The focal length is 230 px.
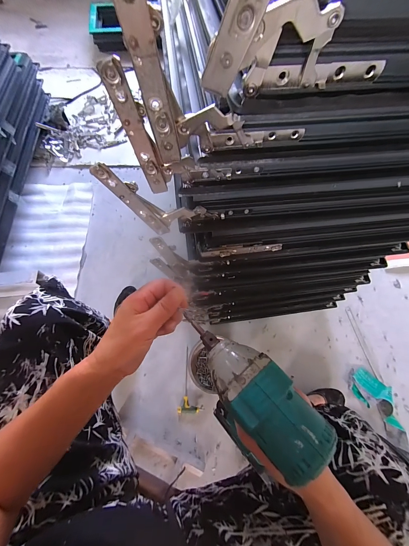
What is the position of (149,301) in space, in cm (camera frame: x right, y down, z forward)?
(-6.5, 3.3, 27.3)

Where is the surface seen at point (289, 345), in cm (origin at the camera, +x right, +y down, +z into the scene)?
(32.6, 27.8, 88.4)

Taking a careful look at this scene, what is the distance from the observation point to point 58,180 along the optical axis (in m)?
1.165

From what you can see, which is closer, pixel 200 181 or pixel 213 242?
pixel 200 181

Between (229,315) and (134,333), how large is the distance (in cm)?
58.4

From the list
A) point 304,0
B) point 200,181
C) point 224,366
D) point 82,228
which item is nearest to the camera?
point 304,0

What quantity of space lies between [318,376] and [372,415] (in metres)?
0.191

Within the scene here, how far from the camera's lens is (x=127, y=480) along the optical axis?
1.415ft

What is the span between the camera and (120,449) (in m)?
0.440

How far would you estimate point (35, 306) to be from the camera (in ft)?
1.247

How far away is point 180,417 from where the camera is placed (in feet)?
2.506

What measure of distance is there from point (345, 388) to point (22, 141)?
1.675 meters

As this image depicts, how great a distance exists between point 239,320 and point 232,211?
579 mm

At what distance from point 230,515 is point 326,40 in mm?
557

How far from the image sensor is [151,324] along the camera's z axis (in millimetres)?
255

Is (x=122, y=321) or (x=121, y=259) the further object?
(x=121, y=259)

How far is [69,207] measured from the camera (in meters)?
1.084

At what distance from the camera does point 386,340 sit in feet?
2.950

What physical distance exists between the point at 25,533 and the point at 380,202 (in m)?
0.730

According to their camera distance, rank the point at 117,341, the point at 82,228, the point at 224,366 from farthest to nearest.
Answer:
1. the point at 82,228
2. the point at 117,341
3. the point at 224,366

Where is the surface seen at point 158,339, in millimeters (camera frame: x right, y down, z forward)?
(-168, 243, 842)

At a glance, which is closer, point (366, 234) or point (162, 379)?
point (366, 234)

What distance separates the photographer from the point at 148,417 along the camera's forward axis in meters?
0.758
